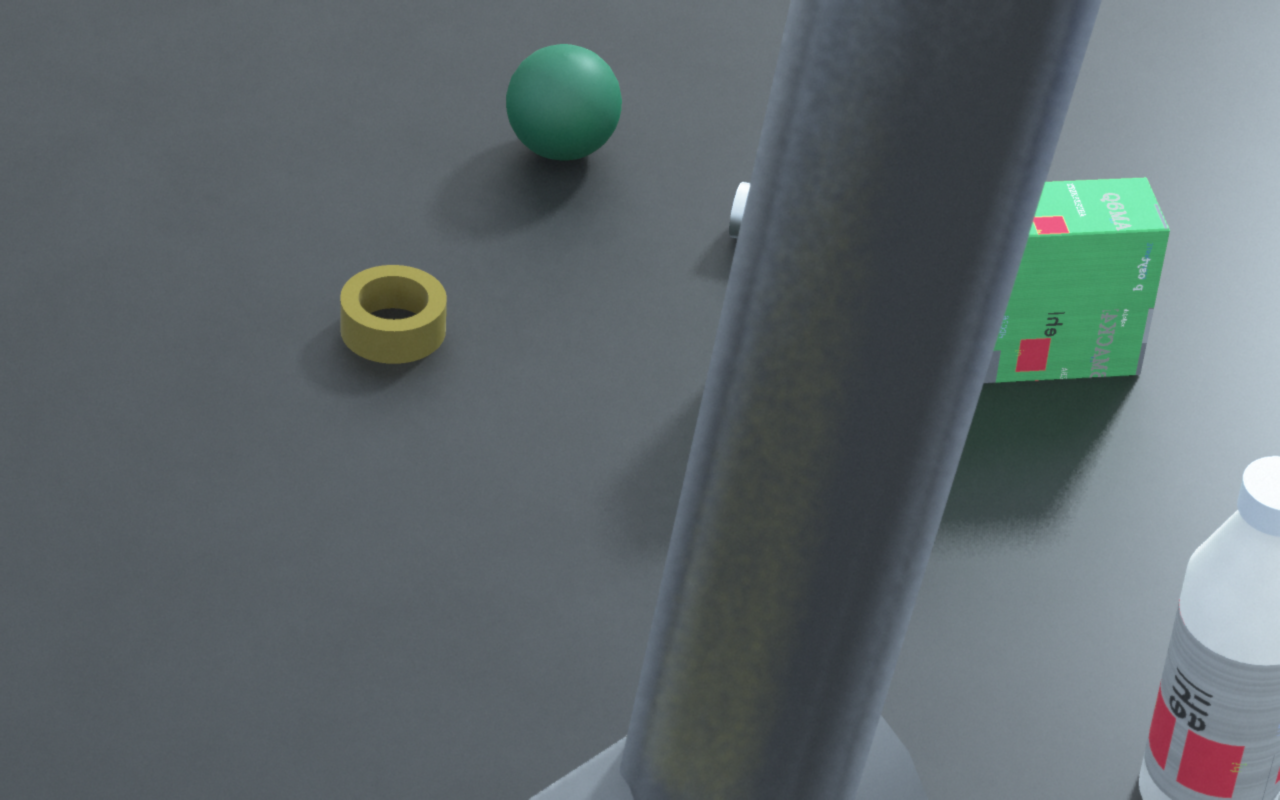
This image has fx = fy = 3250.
Q1. Ranking the ball at (563, 102) and the point at (826, 351) by distance from the camera, which comes out farther?
A1. The farther one is the ball at (563, 102).

Q2. Checking: how far is the point at (42, 549) from my camera right now?
A2. Roughly 1.37 m from the viewpoint.

Q3. the point at (873, 766) vs the point at (555, 770), which is further away
A3. The point at (555, 770) is further away.

